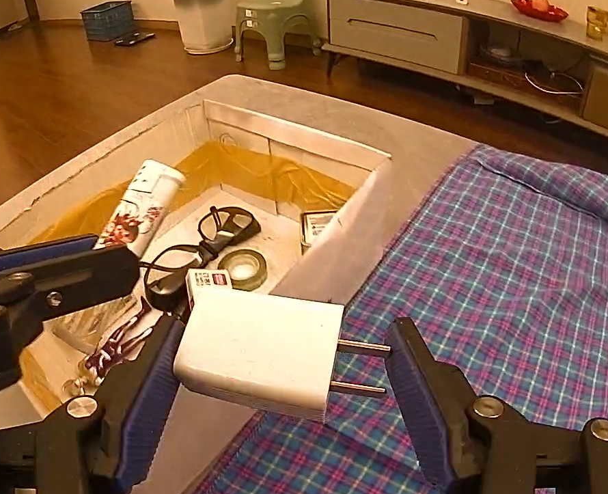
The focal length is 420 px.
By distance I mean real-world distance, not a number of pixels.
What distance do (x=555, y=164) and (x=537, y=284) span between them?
202 mm

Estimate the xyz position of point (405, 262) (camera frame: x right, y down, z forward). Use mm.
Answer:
(100, 16, 409)

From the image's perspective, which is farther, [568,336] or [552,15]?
[552,15]

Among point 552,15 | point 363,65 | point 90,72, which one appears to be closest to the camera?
point 552,15

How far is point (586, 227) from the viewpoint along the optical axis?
1.393ft

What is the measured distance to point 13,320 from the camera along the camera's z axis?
0.275 ft

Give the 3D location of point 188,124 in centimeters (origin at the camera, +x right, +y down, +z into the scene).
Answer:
(-12.1, -12.8, 41.7)

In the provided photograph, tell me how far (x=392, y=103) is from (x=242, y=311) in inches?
66.91

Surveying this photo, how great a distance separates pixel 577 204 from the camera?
44.2 cm

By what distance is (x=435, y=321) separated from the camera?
355mm

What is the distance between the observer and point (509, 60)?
1.39m

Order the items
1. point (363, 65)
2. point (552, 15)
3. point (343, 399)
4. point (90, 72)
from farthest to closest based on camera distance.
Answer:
1. point (90, 72)
2. point (363, 65)
3. point (552, 15)
4. point (343, 399)

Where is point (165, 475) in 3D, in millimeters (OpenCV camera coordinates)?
(-83, 143, 224)

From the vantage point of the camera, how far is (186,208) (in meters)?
0.47

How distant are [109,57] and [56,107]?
75.0 centimetres

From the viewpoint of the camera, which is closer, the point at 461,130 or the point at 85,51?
the point at 461,130

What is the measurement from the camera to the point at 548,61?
4.578 feet

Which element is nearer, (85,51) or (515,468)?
(515,468)

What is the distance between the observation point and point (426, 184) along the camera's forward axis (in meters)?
0.50

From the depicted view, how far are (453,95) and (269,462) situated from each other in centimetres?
177.5

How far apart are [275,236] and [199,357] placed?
33.6cm

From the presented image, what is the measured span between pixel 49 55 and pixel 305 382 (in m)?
3.74

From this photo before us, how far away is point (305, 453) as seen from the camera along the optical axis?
0.28 meters
